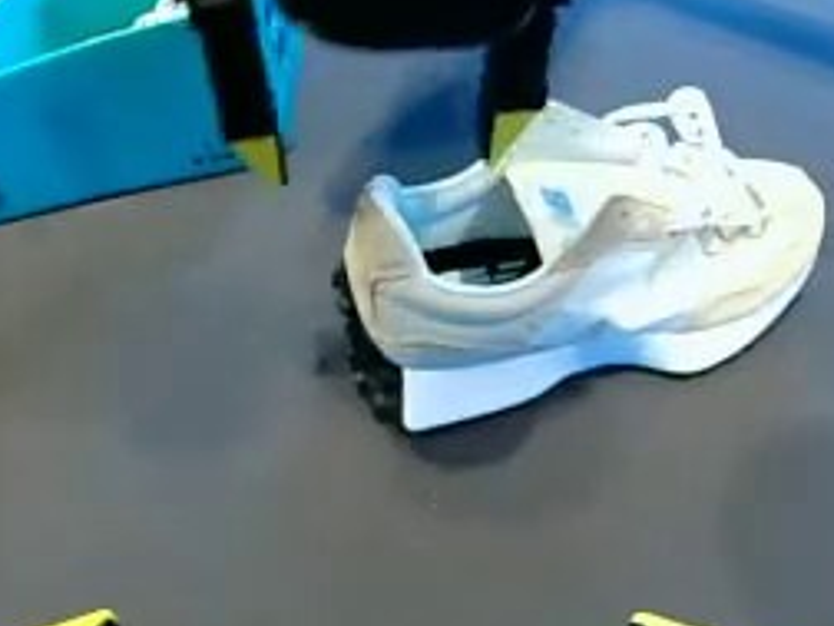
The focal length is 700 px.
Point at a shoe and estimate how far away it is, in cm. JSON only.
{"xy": [623, 243], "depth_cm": 29.5}
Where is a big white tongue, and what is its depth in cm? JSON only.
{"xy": [570, 160], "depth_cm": 32.7}
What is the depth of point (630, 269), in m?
0.303
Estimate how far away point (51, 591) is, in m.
0.332
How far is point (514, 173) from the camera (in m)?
0.327
